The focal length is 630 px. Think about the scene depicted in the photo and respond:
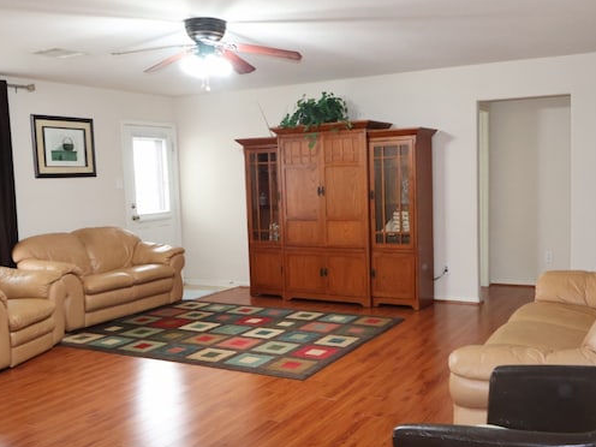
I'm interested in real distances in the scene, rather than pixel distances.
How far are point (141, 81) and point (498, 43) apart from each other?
353 centimetres

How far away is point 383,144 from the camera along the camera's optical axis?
239 inches

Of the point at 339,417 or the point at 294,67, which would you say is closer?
the point at 339,417

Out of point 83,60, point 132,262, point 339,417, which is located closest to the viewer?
point 339,417

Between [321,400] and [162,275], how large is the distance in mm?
3135

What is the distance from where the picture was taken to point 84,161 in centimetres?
688

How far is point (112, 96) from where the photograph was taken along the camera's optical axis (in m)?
7.16

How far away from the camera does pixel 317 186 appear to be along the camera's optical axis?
6407mm

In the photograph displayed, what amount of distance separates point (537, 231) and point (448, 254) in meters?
1.36

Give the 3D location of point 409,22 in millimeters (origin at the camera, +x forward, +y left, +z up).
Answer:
(4224, -740, 1338)

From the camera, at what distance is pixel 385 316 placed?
5797 millimetres

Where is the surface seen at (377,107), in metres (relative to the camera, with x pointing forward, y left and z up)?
(6.61, -0.83, 1.21)

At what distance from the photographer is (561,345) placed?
3.08 m

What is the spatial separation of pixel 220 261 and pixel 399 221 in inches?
106

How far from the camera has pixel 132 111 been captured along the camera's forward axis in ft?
24.3

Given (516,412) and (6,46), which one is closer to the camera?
(516,412)

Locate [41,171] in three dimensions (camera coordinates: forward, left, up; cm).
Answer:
(641, 256, 52)

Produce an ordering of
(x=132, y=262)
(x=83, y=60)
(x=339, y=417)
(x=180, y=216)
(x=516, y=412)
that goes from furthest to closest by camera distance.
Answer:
(x=180, y=216) > (x=132, y=262) > (x=83, y=60) > (x=339, y=417) > (x=516, y=412)

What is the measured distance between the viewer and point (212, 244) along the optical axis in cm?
792

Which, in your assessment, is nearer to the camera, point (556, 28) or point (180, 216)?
point (556, 28)

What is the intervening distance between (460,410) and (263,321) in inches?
124

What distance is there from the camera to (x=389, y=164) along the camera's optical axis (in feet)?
20.0

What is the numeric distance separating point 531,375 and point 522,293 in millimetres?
4853
